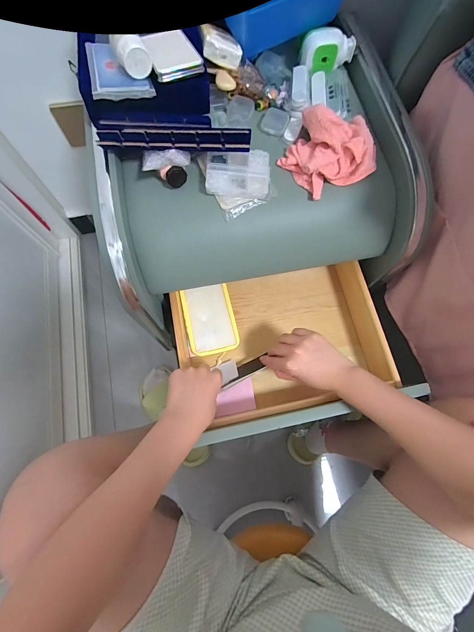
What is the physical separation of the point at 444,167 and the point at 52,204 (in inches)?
31.79

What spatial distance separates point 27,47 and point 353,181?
632 millimetres

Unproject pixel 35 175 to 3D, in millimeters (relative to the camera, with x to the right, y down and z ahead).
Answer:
(-449, -313, 639)

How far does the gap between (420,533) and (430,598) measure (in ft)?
0.237

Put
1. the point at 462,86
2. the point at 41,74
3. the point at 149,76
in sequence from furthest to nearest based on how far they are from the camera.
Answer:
the point at 41,74 → the point at 462,86 → the point at 149,76

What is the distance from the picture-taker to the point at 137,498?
0.927ft

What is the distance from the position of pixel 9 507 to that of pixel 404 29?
0.761 m

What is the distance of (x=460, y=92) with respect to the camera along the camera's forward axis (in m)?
0.361

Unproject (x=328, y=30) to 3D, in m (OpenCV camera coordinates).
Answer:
(0.131, -0.406, 0.409)

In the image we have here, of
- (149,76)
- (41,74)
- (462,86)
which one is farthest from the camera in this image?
(41,74)

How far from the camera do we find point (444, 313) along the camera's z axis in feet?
1.440

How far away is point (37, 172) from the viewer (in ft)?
2.093

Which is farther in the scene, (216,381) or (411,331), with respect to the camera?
(411,331)

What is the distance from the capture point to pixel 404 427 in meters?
0.336

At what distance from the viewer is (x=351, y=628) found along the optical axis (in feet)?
0.873

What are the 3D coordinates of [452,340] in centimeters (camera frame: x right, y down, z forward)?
(32.8, 3.7, 43.6)

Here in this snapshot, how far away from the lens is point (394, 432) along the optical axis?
1.125 feet

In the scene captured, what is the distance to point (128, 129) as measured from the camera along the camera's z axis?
342mm

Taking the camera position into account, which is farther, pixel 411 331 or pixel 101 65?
pixel 411 331

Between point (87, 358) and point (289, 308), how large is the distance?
1.825 ft

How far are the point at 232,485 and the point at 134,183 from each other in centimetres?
71.3

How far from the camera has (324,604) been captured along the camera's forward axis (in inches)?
11.60

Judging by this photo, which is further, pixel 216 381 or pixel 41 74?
pixel 41 74
